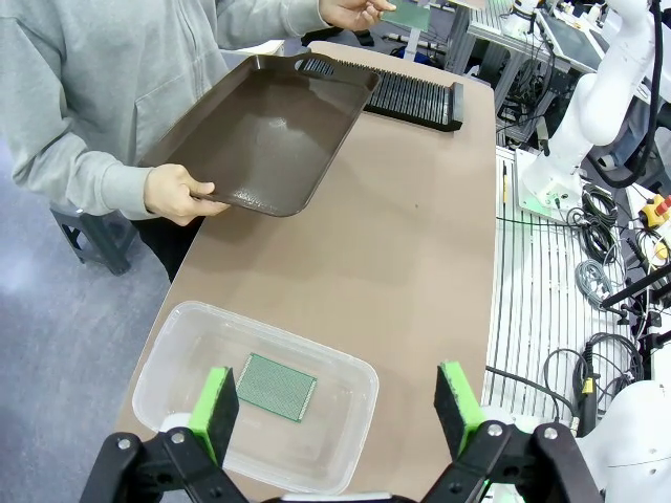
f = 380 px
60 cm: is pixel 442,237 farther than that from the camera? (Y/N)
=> Y.
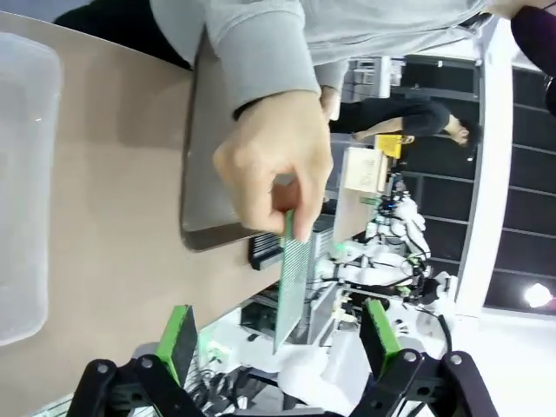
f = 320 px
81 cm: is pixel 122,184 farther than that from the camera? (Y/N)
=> N.
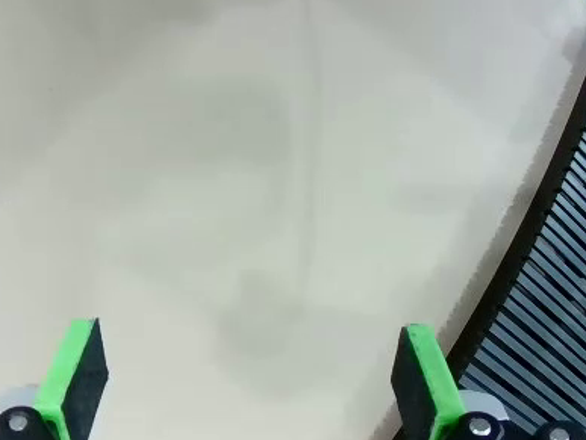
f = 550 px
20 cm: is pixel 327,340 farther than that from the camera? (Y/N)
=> Y.
